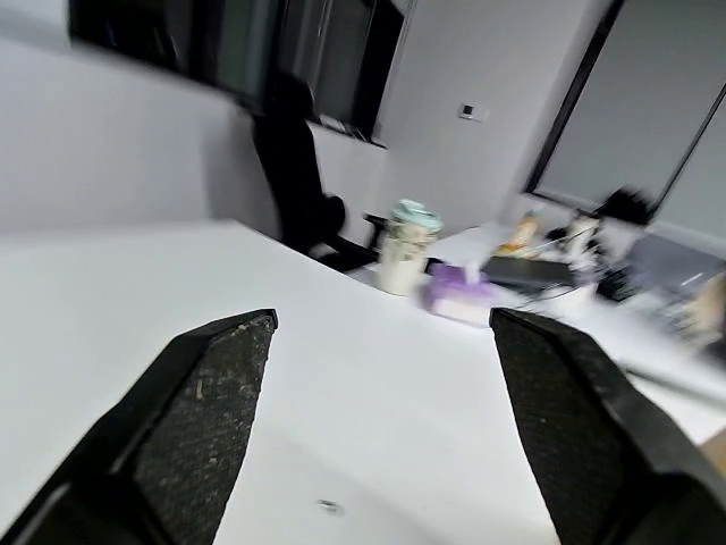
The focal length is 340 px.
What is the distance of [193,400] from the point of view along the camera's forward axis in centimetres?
6.1

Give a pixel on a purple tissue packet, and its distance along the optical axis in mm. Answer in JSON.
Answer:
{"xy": [464, 298], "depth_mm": 555}

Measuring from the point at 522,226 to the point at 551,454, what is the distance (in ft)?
4.222

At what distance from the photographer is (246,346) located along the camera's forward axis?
0.081 meters

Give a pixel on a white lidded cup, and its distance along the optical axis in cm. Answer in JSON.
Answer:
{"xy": [406, 244], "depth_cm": 55.2}

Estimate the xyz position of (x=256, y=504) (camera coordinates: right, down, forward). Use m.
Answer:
(-0.076, 0.134, 0.222)

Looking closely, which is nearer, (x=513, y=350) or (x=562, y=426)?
(x=562, y=426)

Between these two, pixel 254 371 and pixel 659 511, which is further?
pixel 254 371

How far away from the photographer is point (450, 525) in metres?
0.246

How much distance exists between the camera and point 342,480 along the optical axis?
25.3 centimetres

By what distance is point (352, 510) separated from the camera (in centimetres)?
23.5

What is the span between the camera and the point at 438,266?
0.627 m

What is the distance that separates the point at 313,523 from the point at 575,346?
219 millimetres

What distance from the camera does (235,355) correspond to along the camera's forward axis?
7.6cm

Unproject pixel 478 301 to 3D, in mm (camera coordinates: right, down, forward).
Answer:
(165, 10, 555)

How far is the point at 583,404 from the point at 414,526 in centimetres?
22.7

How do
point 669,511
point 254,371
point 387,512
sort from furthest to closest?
point 387,512 > point 254,371 > point 669,511

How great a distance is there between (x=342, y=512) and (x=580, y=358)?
22.3 cm

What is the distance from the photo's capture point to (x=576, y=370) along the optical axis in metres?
0.063
